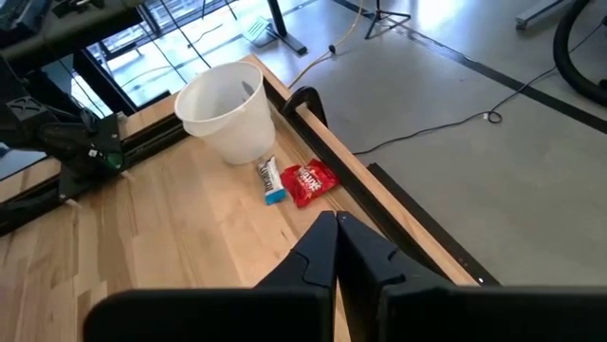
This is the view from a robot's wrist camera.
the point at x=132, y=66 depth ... 3.0 meters
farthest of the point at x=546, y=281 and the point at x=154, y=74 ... the point at x=154, y=74
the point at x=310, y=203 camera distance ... 0.4 meters
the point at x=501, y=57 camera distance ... 1.8 meters
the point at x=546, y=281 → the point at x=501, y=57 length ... 1.4 meters
